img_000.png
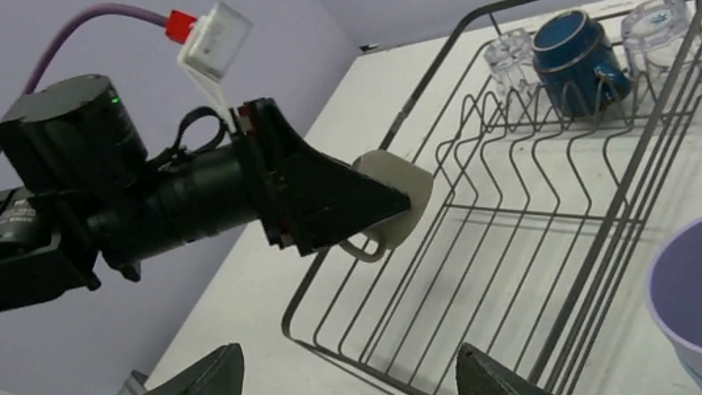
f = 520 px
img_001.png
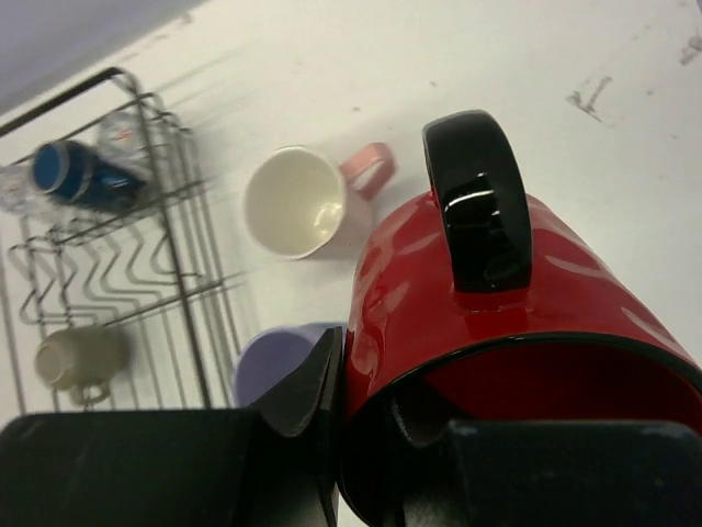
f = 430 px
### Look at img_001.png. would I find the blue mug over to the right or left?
Left.

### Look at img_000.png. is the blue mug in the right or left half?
Right.

